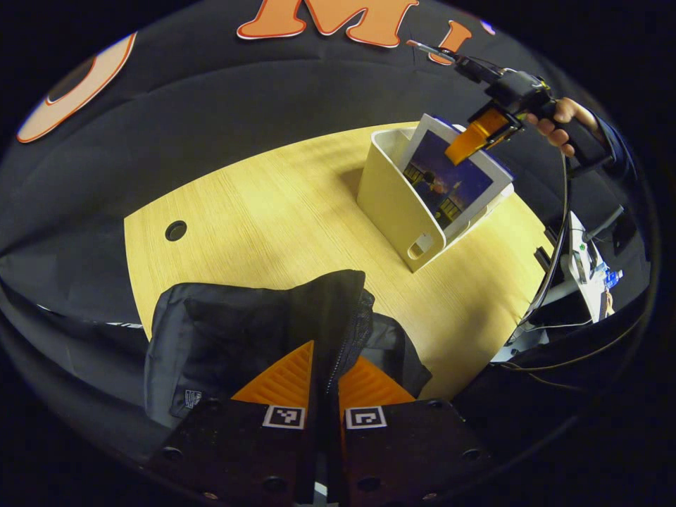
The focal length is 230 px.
how far is it the surface at (261,144) to the bookshelf at (392,197)
A. 1844 mm
B. 655 mm
C. 390 mm
D. 1099 mm
-> C. 390 mm
how far away is the surface at (296,151) from the surface at (293,366)
A. 1063 mm
B. 636 mm
-> B. 636 mm
Depth to the bookshelf at (392,197), please.
A. 813 mm
B. 391 mm
C. 188 mm
-> B. 391 mm
